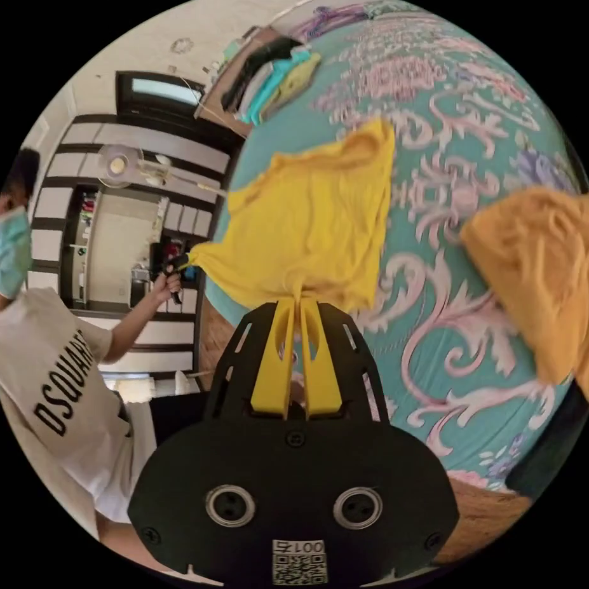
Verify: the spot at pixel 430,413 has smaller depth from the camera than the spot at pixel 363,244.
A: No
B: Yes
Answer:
B
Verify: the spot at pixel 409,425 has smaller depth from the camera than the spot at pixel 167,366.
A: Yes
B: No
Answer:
A
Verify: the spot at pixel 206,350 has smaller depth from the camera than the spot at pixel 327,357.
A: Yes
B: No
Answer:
B
